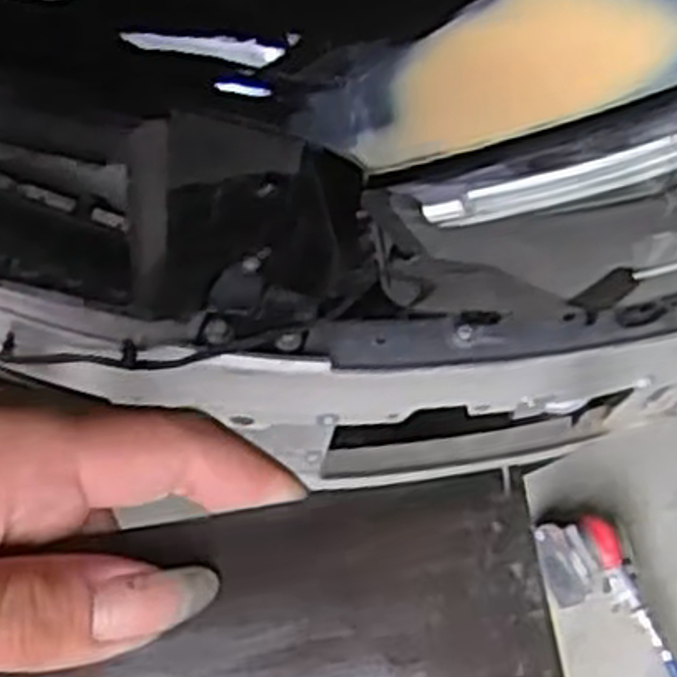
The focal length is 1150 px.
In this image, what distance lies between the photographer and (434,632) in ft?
0.81

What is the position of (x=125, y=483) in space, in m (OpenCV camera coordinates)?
(-0.044, 0.030, 0.239)

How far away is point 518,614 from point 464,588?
0.042 feet

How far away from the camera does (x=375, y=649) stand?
24.5 centimetres

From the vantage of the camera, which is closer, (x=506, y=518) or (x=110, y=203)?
(x=506, y=518)

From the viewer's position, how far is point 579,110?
1.737 ft

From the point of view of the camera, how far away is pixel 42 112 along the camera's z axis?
62.2cm

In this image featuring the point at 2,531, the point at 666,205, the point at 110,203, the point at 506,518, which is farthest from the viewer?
the point at 110,203

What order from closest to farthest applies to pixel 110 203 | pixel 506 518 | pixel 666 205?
pixel 506 518, pixel 666 205, pixel 110 203

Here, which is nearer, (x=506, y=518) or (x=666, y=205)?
(x=506, y=518)

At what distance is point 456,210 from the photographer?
0.63 metres

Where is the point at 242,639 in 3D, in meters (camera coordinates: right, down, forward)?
(-0.020, 0.064, 0.244)

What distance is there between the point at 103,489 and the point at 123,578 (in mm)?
18

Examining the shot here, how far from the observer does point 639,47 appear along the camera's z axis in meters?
0.53

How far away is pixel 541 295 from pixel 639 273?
0.07m

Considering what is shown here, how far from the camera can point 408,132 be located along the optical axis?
51.6cm

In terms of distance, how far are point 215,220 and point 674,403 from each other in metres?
0.55

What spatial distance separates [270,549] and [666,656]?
1.21 m

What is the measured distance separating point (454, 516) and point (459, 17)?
1.012 ft

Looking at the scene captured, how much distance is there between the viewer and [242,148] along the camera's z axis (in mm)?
635

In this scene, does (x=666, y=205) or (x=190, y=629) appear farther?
(x=666, y=205)

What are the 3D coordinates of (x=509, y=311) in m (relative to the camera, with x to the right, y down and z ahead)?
(0.120, -0.019, 0.810)

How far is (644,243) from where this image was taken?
0.74m
